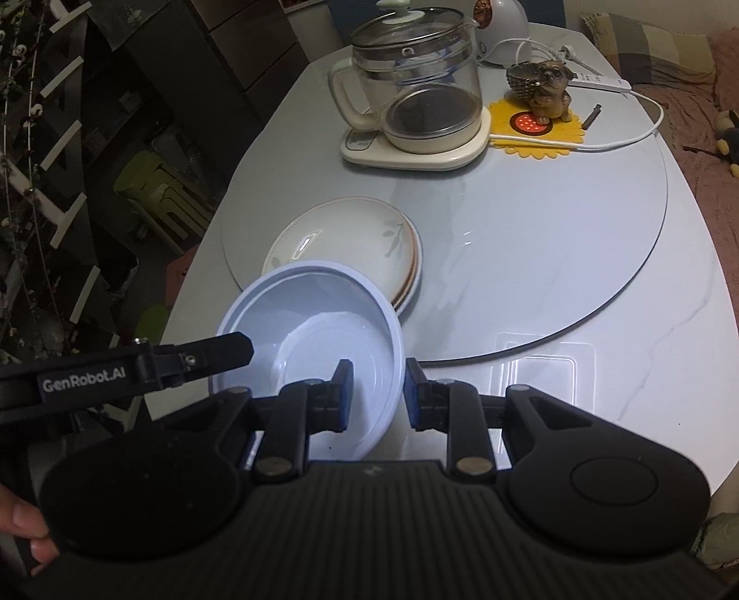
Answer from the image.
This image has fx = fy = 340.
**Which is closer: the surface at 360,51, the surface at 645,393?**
The surface at 645,393.

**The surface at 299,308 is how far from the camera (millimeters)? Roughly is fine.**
Approx. 180 millimeters.

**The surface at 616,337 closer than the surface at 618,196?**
Yes.

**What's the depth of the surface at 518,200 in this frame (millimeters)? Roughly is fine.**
Approx. 404 millimeters.

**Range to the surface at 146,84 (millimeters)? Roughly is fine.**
Approx. 1678 millimeters.

